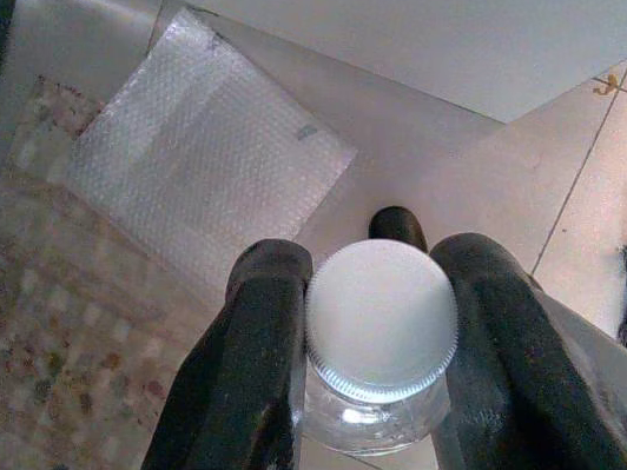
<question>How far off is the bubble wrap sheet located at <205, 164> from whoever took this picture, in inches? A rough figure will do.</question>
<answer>25 inches</answer>
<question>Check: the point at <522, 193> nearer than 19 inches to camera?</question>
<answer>No</answer>
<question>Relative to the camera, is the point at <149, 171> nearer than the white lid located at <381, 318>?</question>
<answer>No</answer>
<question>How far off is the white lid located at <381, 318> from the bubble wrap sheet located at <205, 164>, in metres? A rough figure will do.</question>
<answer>0.59 metres</answer>
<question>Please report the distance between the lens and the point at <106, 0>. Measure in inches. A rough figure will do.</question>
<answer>26 inches</answer>
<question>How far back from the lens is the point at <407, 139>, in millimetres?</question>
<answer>606 millimetres</answer>
